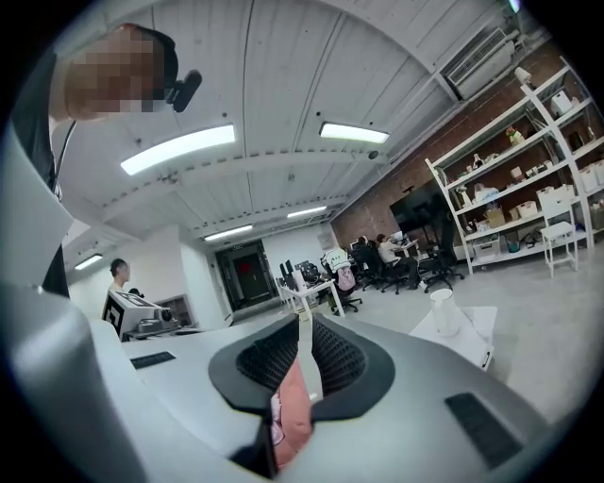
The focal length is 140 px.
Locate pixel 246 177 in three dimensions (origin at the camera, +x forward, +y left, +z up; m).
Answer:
(2.458, 1.099, 1.263)

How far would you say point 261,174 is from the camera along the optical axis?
2.525 meters

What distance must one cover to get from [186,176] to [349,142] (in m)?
2.921

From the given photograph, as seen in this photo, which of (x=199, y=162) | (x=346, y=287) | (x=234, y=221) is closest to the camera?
(x=199, y=162)

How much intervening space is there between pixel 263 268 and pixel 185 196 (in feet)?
11.830

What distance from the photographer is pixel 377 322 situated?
5.932ft

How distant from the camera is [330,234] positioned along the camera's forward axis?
572.6 cm

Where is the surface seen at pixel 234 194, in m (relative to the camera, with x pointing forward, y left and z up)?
(2.792, 1.506, 1.060)

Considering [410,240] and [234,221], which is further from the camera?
[234,221]

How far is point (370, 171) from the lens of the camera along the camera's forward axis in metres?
3.665

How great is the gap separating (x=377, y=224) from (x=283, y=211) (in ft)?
9.726

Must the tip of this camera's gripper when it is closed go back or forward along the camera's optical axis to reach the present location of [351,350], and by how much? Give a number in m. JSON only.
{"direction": "back", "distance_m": 0.042}

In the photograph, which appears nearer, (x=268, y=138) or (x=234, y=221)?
(x=268, y=138)

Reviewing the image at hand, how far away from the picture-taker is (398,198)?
3.206 meters

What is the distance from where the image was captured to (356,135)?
1.682 m

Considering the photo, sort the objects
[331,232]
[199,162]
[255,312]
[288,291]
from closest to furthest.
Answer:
[199,162], [288,291], [255,312], [331,232]

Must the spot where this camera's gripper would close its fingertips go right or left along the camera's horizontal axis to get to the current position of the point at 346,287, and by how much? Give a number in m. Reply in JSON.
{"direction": "right", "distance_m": 0.754}

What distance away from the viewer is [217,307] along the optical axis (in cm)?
360.0

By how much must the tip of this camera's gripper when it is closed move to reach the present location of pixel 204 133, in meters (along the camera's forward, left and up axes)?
(0.854, 0.927, 1.086)

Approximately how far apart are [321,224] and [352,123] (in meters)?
4.217

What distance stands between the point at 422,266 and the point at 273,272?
425.7cm

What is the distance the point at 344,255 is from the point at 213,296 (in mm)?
3815

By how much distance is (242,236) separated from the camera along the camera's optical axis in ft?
15.530

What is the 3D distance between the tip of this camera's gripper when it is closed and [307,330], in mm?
2783

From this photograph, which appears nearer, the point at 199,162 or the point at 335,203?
the point at 199,162

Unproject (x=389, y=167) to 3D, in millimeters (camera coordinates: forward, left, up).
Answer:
(3076, -2189, 1971)

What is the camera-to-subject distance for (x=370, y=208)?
4233 millimetres
